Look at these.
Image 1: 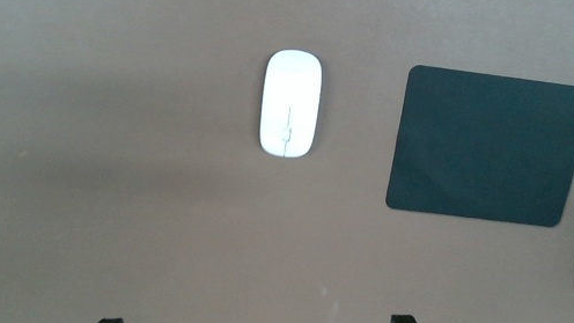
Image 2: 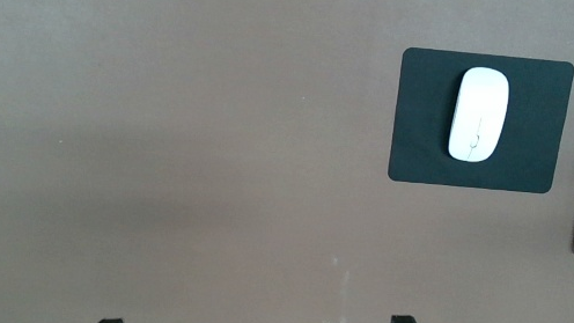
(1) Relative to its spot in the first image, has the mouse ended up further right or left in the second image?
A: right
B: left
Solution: A
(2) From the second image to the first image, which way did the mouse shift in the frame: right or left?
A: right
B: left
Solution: B
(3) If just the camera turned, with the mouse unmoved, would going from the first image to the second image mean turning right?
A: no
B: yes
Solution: A
